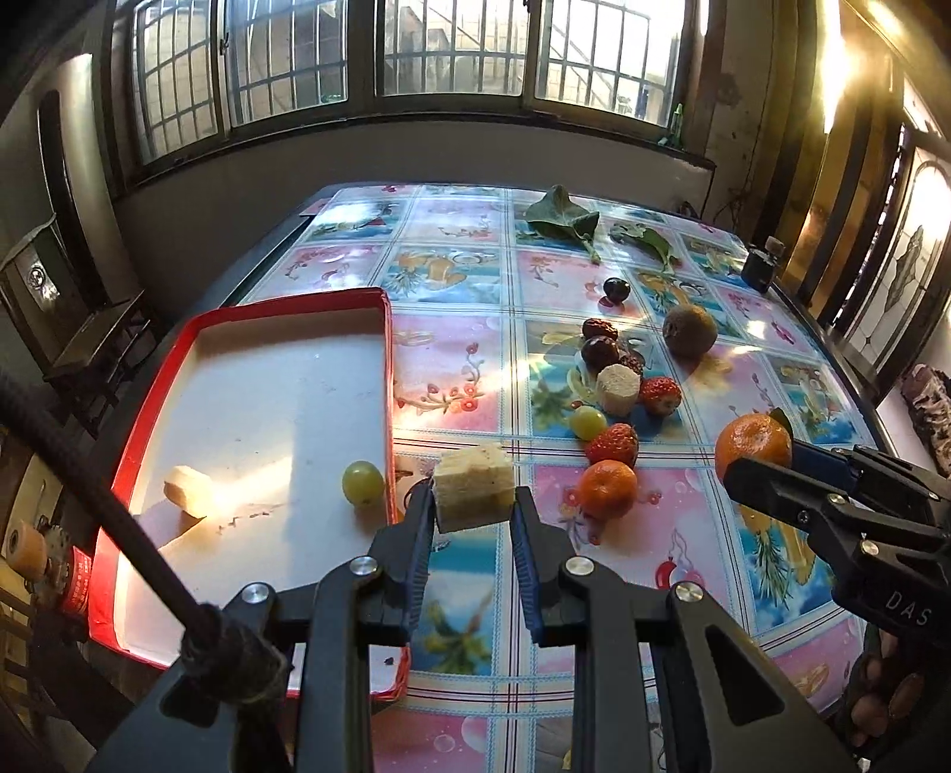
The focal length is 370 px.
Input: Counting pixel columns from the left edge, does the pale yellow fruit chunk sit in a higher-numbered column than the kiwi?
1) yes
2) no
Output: 2
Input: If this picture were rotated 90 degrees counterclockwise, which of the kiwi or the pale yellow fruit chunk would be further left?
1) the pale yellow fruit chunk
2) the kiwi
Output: 2
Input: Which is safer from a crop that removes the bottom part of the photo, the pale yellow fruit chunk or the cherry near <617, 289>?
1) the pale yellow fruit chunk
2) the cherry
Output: 2
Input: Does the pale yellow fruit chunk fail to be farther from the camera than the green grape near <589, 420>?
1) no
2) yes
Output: 2
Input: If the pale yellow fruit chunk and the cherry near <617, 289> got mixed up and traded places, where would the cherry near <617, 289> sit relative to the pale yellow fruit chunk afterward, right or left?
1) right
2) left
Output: 2
